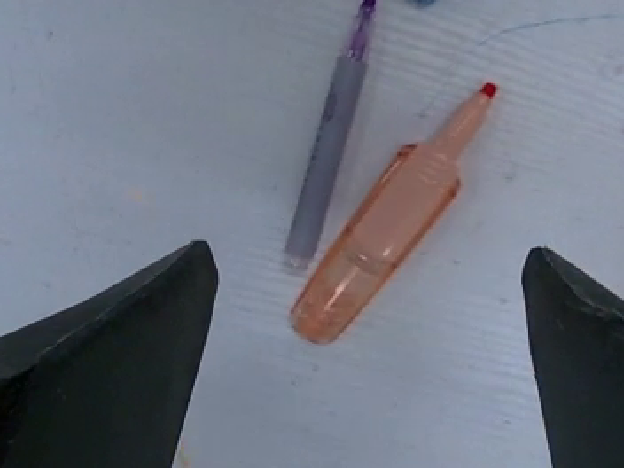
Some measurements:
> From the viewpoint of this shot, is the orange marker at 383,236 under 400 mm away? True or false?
True.
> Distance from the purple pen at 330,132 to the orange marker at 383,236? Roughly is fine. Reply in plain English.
The orange marker at 383,236 and the purple pen at 330,132 are 43 mm apart.
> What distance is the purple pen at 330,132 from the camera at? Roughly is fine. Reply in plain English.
Seen from the camera, the purple pen at 330,132 lies at a depth of 255 mm.
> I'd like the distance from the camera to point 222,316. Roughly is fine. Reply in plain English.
Point 222,316 has a depth from the camera of 280 mm.
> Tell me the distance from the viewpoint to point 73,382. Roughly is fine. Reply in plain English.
Measured from the camera, point 73,382 is 93 mm away.
